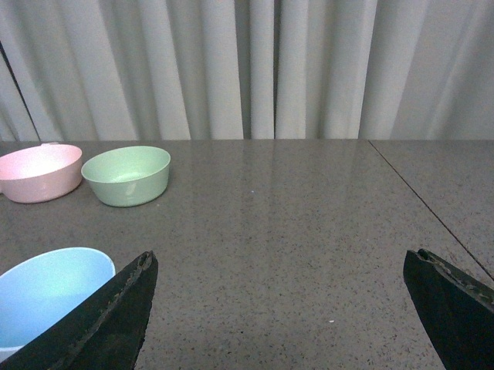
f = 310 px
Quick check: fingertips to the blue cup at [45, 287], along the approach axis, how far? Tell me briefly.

Approximately 7.3 centimeters.

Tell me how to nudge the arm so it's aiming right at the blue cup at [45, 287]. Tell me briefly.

15.0 centimeters to the left and 9.6 centimeters down should do it.

